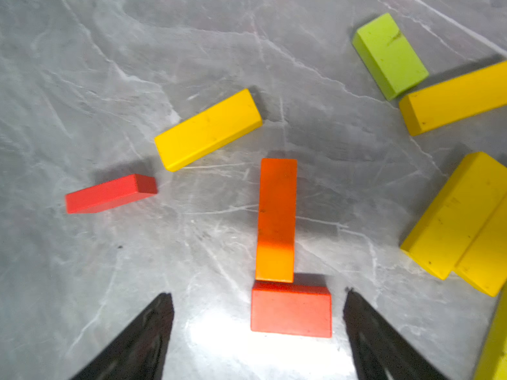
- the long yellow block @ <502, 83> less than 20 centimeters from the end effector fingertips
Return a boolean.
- False
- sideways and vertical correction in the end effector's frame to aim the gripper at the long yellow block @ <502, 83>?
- Right 19.2 centimeters / up 7.6 centimeters
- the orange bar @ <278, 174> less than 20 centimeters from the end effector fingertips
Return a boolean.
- True
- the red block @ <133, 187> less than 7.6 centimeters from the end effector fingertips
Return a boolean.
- False
